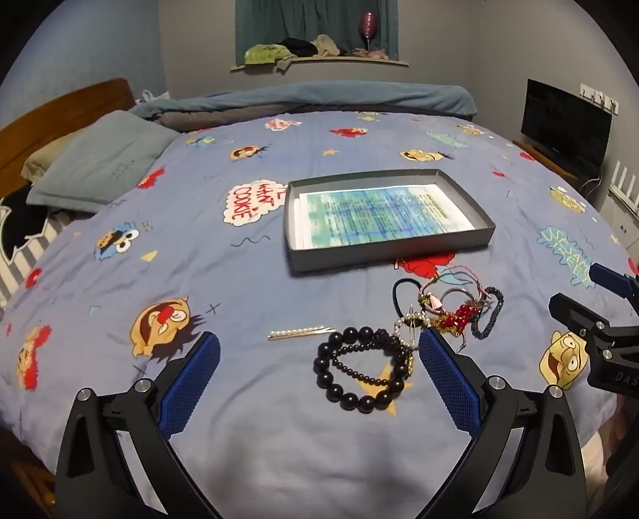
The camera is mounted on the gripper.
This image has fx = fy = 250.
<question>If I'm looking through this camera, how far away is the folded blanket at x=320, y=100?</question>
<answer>about 98.2 cm</answer>
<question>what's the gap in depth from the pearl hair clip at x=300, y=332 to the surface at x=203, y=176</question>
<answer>about 30.3 cm</answer>
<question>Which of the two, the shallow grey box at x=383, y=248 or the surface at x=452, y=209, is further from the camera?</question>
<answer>the surface at x=452, y=209</answer>
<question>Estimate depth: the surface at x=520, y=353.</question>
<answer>about 18.5 cm</answer>
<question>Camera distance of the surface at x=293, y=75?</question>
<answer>about 172.2 cm</answer>
